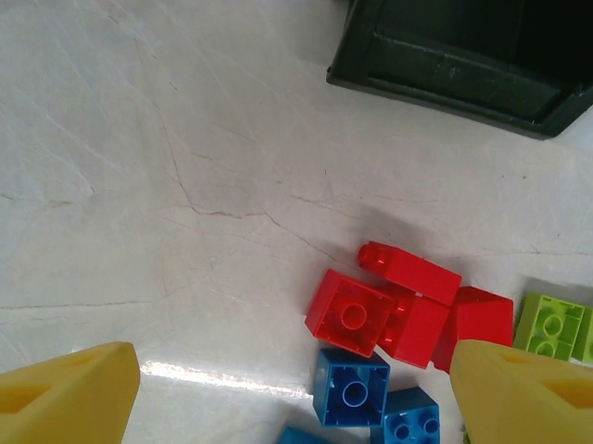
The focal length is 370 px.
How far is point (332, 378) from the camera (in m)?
0.181
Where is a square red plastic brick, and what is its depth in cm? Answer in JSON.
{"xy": [348, 312], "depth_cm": 17.8}
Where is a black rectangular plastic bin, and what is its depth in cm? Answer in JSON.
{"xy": [507, 64], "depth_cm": 15.6}
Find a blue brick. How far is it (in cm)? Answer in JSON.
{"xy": [350, 381], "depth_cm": 17.6}
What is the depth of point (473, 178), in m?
0.206
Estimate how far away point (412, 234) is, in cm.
20.1
